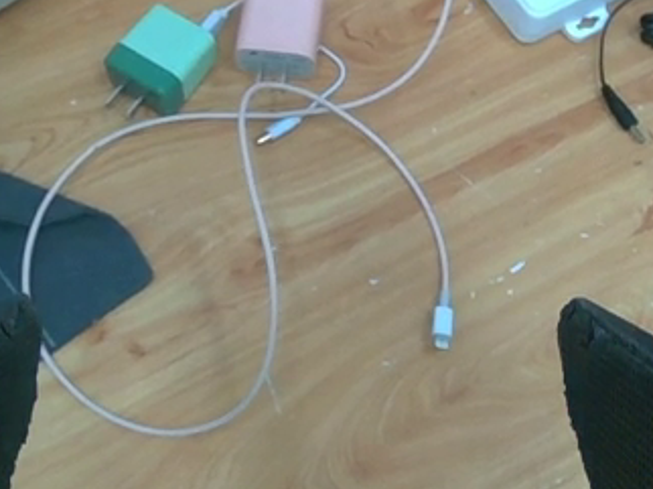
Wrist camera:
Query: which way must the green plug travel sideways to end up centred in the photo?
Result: right
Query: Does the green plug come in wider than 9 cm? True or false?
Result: false
